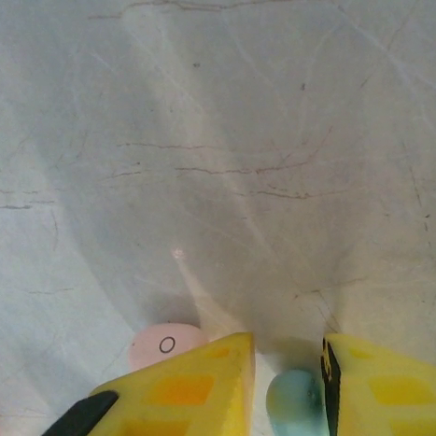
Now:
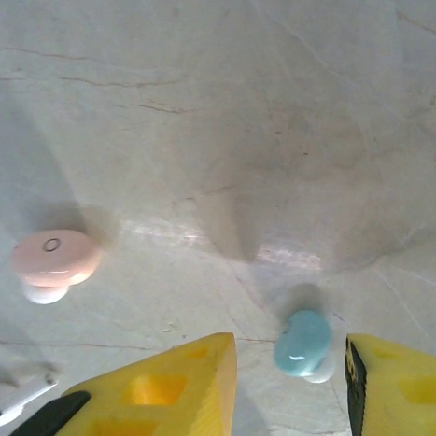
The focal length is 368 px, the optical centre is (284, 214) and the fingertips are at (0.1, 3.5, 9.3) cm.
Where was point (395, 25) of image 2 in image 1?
out of view
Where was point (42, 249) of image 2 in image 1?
[158, 350]
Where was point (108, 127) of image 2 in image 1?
[225, 216]
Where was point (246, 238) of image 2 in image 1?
[381, 336]
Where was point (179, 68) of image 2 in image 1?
[305, 149]
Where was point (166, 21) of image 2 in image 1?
[291, 99]
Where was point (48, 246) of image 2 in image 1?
[164, 346]
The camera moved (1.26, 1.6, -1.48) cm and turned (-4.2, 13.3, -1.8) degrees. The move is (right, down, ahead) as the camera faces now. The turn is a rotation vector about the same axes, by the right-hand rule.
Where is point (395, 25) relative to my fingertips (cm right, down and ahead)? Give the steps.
In image 1: out of view, so can't triangulate
Depth by eye ≈ 8.1 cm
Right of the camera = (x - centre x) * depth / focal length = (395 - 284) * 8.1 / 368 = 2.4 cm
Down from the camera = (y - centre y) * depth / focal length = (25 - 214) * 8.1 / 368 = -4.2 cm
Offset = (right, down, depth) - fingertips = (2.4, -4.2, 8.1) - (0.1, 3.5, 9.3) = (2.3, -7.7, -1.2) cm
Between the fingers? no
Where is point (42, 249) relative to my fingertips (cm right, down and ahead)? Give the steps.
In image 1: (158, 350)
Lens distortion: small
Corrected for the turn = (158, 350) rotated by (4.2, -13.3, 1.8) degrees = (53, 328)
Disparity in y = 328 - 249 = 79 px
Pixels from centre = 328 - 214 = 114 px
Depth = (focal length * move down - pixels from centre * move ahead) / disparity = (368 * 1.6 - 114 * (-1.48)) / 79 = (588.8 - (-168.72)) / 79 = 757.52 / 79 = 9.6 cm
Right of the camera = (x - centre x) * depth / focal length = (42 - 284) * 9.6 / 368 = -6.3 cm
Down from the camera = (y - centre y) * depth / focal length = (249 - 214) * 9.6 / 368 = 0.9 cm
Offset = (right, down, depth) - fingertips = (-6.3, 0.9, 9.6) - (0.1, 3.5, 9.3) = (-6.4, -2.6, 0.3) cm
Between the fingers? no
